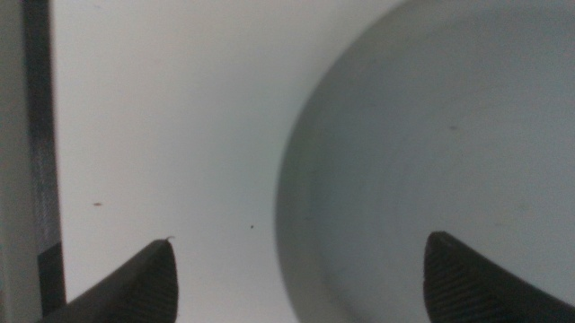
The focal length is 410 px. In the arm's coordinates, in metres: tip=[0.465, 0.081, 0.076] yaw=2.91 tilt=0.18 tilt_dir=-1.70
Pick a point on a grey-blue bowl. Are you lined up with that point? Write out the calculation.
Grey-blue bowl: pixel (431, 135)
Where the gripper would land: (299, 210)
Error right in the picture ≈ 0.054 m
Error up in the picture ≈ 0.031 m
Picture right, in the arm's axes = (cos(yaw), sin(yaw)) = (cos(2.91), sin(2.91)) = (-0.973, 0.230)
Picture up, in the arm's axes = (-sin(yaw), cos(yaw)) = (-0.230, -0.973)
Move = error right · picture right + error up · picture up = 0.054 · (-0.973, 0.230) + 0.031 · (-0.230, -0.973) = (-0.060, -0.018) m
Goal = tip + move = (0.465, 0.081) + (-0.060, -0.018) = (0.405, 0.063) m
Distance to move = √((-0.060)² + (-0.018)²) = 0.063 m
Lined up (within 0.02 m)? 0.063 ≥ 0.02, so no
